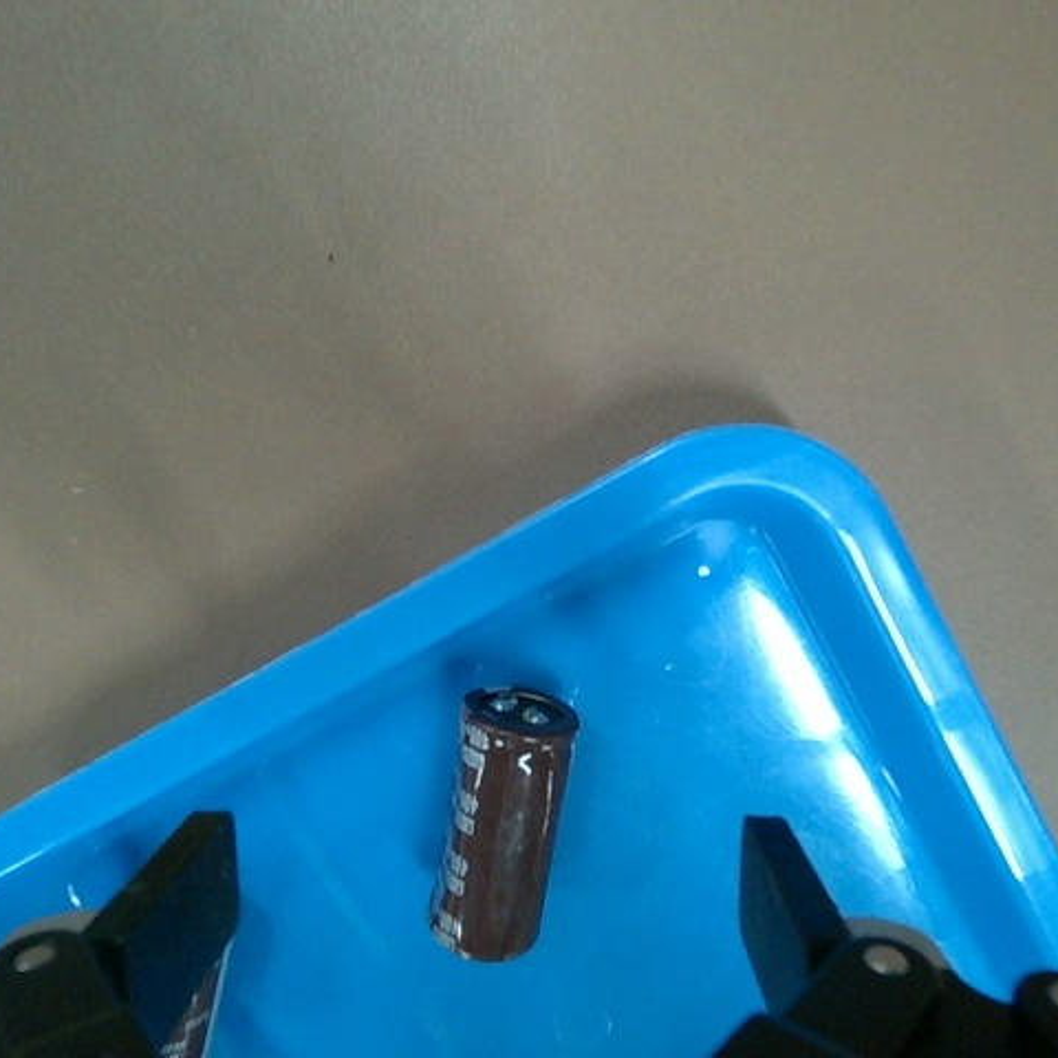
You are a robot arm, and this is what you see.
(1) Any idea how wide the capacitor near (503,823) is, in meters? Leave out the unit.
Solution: 0.025
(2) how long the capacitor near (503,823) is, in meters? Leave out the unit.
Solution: 0.066
